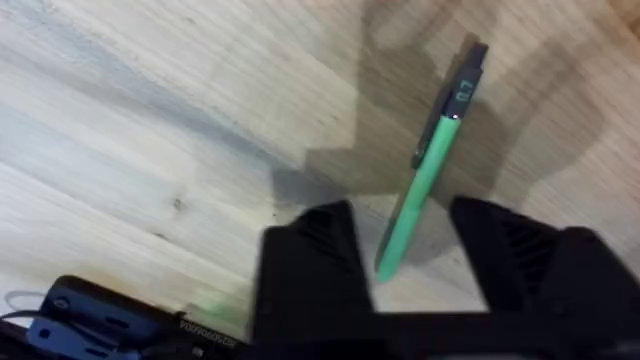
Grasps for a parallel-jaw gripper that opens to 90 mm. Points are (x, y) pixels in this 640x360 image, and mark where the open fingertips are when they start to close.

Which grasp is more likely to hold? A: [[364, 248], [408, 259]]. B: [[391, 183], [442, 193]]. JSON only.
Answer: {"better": "B", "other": "slips"}

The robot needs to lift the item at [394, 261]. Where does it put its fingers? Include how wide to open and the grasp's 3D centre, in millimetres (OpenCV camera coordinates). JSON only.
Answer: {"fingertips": [[392, 182], [440, 194]], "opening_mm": 29, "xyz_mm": [55, 3, 200]}

